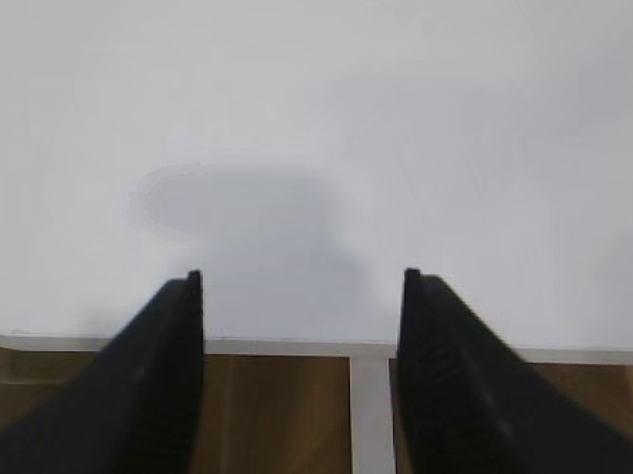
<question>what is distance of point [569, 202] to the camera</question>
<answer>Point [569, 202] is at a depth of 384 mm.</answer>
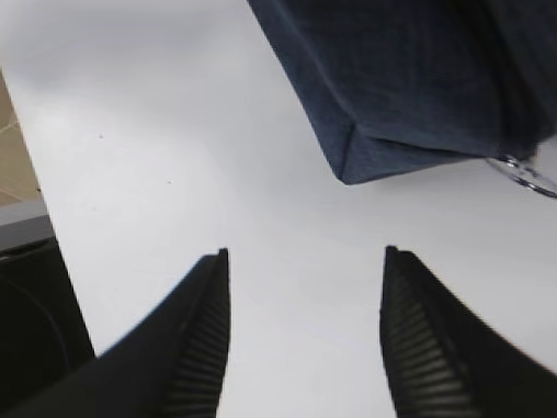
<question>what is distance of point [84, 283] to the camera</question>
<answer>Point [84, 283] is at a depth of 305 mm.</answer>
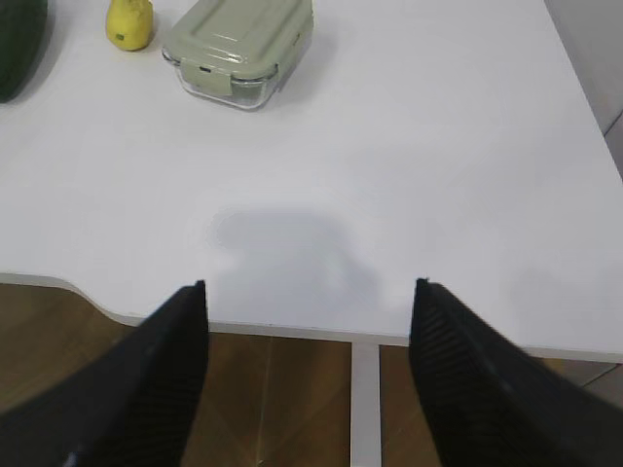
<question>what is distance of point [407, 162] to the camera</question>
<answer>Point [407, 162] is at a depth of 419 mm.</answer>
